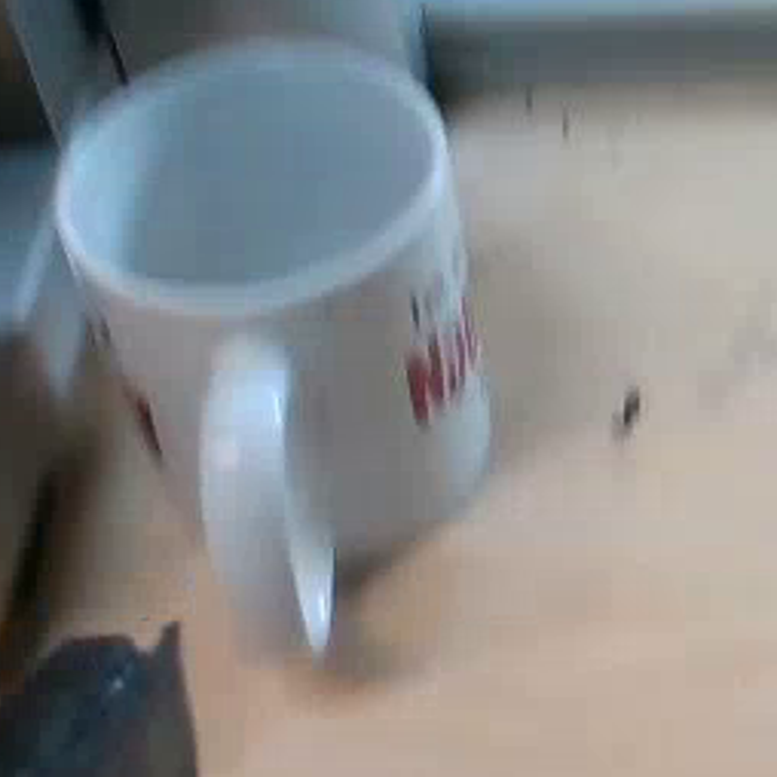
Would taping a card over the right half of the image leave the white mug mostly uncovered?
yes
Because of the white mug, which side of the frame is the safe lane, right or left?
right
